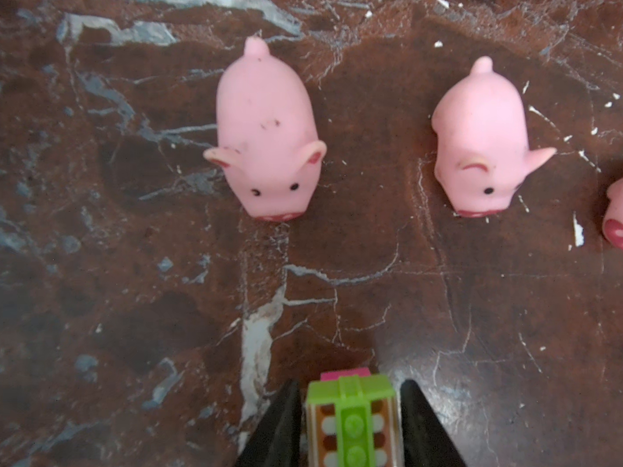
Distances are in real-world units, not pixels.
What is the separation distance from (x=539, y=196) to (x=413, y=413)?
0.100 metres

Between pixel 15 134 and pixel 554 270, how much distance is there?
20.5 cm

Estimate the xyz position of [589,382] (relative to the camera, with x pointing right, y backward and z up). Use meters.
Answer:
(0.120, -0.112, -0.060)

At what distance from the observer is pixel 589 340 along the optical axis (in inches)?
4.45

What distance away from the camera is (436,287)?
0.113 m

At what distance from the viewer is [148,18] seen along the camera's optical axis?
0.115 metres

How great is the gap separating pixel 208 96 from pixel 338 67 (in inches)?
1.95

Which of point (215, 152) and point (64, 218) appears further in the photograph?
point (64, 218)

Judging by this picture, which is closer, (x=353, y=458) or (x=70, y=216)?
(x=353, y=458)

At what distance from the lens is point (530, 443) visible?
111 millimetres

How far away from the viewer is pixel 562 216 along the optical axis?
0.375ft

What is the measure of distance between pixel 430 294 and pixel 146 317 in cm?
10.3

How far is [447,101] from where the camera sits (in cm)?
9.8

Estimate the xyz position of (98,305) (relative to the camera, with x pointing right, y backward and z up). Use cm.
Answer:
(-7.0, -11.1, -2.2)

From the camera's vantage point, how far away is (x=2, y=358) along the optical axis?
110mm

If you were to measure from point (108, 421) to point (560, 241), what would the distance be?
0.598 feet

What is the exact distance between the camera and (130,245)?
112mm

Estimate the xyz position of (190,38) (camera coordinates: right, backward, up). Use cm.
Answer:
(-4.3, -11.4, 6.7)

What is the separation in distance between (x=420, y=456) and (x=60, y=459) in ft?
0.377

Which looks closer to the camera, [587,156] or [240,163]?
[240,163]

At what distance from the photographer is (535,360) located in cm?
11.2
